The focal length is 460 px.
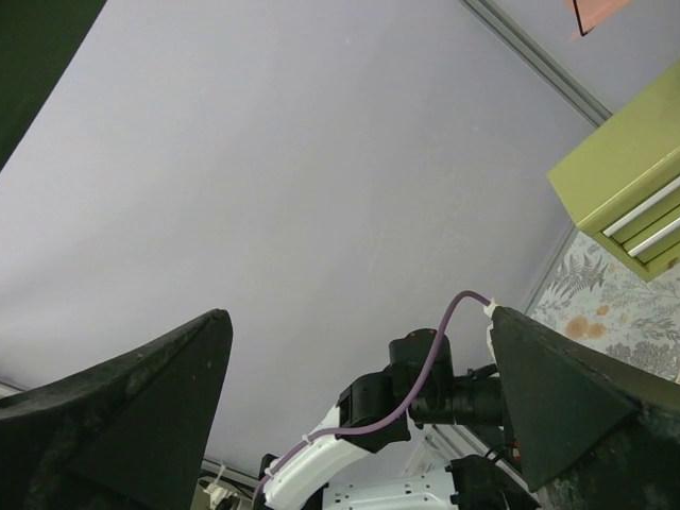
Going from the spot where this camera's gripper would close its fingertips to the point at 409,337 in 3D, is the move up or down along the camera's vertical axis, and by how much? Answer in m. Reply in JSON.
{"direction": "down", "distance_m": 0.074}

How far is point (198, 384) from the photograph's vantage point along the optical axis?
12.0cm

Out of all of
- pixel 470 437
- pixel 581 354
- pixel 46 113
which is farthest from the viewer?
pixel 470 437

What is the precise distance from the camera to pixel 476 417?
1.685ft

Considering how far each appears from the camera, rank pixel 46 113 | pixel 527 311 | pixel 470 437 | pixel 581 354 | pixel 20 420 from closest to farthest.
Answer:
pixel 20 420 → pixel 581 354 → pixel 46 113 → pixel 470 437 → pixel 527 311

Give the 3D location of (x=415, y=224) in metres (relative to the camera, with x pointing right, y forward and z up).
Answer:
(0.153, 0.915, 0.060)

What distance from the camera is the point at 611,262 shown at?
2.620ft

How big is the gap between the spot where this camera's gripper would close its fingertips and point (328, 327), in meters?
0.757

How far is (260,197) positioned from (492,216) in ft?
1.577

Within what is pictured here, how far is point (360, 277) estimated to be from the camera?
90.0 cm

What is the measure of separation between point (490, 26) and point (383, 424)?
789 mm

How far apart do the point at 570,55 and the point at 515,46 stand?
0.107 m

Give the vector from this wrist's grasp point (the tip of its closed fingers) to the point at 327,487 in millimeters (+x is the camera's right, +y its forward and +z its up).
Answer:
(-25, 529, -325)

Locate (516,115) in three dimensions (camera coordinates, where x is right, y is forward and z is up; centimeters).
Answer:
(37.0, 94.2, 29.2)

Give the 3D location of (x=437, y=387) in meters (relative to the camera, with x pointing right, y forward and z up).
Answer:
(0.111, 0.514, -0.150)

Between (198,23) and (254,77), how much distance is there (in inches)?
4.69

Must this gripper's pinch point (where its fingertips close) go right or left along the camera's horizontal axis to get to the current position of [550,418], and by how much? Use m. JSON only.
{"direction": "right", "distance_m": 0.040}

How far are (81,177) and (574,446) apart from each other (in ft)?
2.715

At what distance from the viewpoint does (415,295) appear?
935mm

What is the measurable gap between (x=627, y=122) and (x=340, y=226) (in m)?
0.499

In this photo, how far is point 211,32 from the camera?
0.779 metres

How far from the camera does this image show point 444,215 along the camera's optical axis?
3.047 ft

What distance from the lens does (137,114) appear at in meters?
0.766

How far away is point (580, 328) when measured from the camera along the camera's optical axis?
0.784 m

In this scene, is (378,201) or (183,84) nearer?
(183,84)
